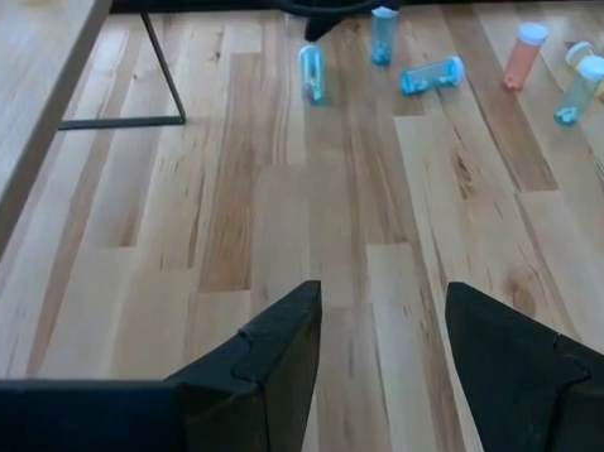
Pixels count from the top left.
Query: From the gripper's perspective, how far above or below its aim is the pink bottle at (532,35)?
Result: 9.7cm up
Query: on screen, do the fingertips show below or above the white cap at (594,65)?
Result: Below
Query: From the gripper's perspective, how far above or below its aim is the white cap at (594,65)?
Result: 7.1cm up
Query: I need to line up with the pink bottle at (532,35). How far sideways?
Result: 15.4cm right
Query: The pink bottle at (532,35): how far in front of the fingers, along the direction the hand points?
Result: About 31.9cm
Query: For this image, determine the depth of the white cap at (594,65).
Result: About 35.4cm
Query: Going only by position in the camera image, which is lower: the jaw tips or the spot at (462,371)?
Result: The spot at (462,371)
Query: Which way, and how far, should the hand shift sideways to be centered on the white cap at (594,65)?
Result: 19.9cm right
